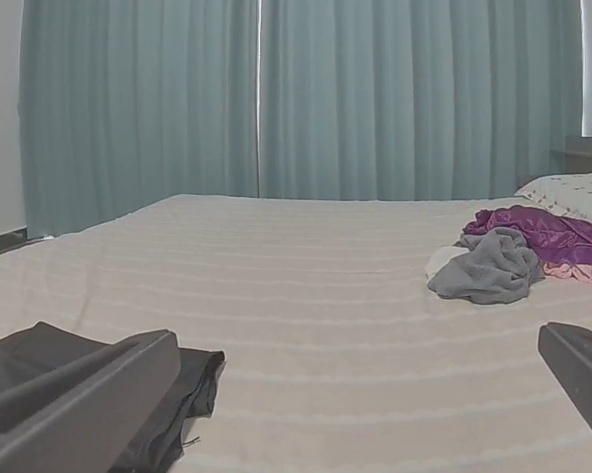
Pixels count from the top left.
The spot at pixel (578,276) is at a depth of 71 cm.
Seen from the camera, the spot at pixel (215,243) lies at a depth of 110 cm.
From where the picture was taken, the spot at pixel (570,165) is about 169 cm away.
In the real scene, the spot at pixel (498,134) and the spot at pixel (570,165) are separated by 42 cm, point to point.
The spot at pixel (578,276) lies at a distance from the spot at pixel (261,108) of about 160 cm.
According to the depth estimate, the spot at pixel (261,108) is 191 cm from the camera.
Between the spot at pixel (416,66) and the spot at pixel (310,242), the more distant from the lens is the spot at pixel (416,66).
